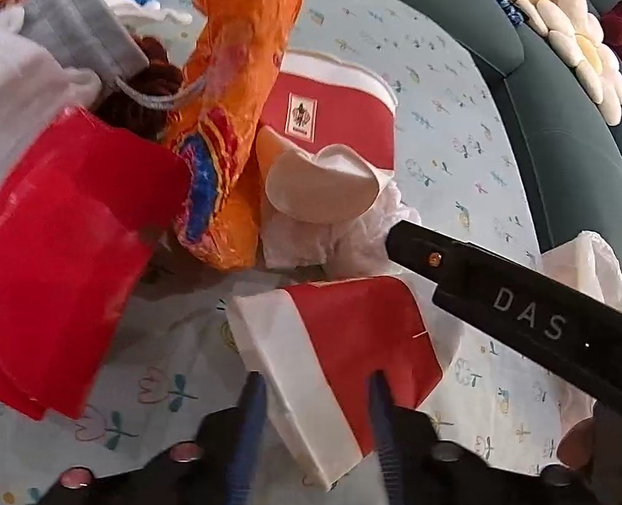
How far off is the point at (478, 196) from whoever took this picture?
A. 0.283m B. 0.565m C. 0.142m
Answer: A
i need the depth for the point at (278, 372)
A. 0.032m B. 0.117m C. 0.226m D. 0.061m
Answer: B
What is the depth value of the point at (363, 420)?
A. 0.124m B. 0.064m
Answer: A
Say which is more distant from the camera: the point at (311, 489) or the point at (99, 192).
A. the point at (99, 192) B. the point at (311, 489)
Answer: B
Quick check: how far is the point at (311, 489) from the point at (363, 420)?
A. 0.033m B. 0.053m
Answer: B
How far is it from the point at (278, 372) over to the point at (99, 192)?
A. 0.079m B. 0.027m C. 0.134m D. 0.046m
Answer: A
